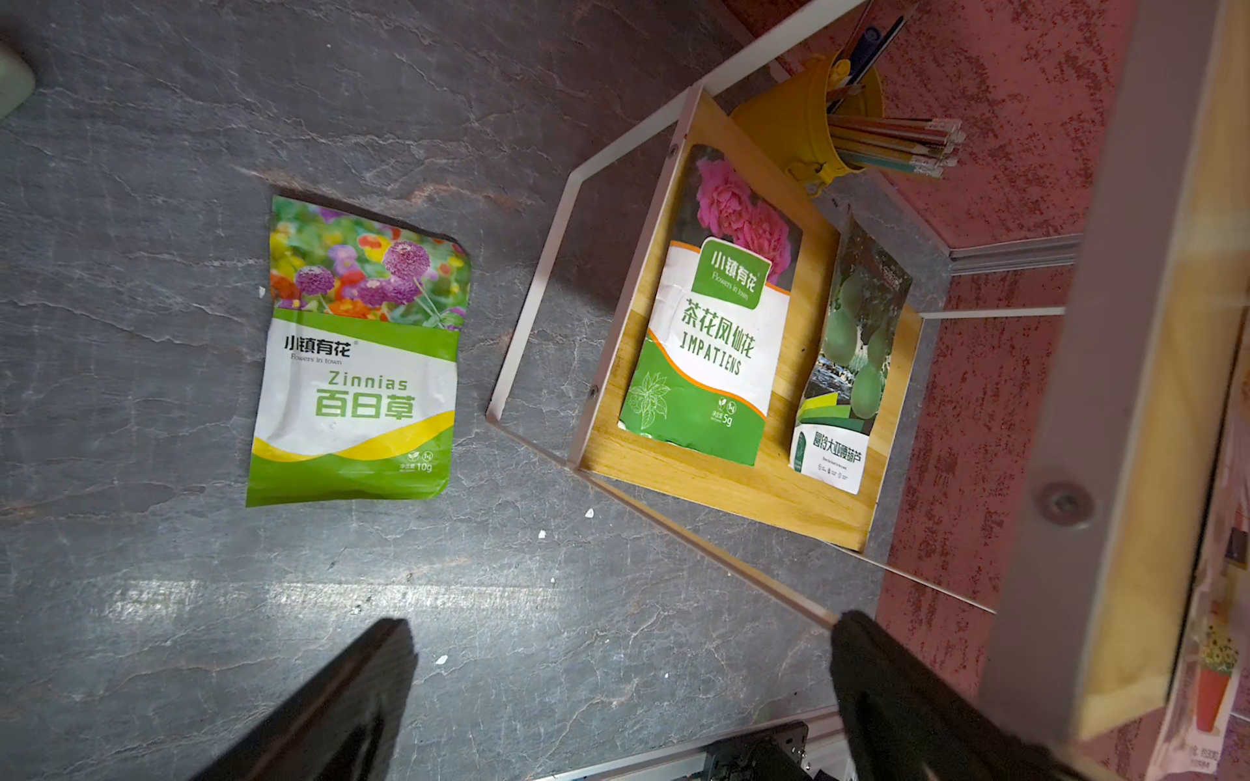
At its longest, the seed bag at pixel (366, 283) measures roughly 173 mm.
Measured from the camera, the seed bag at pixel (366, 283) is 290 mm away.
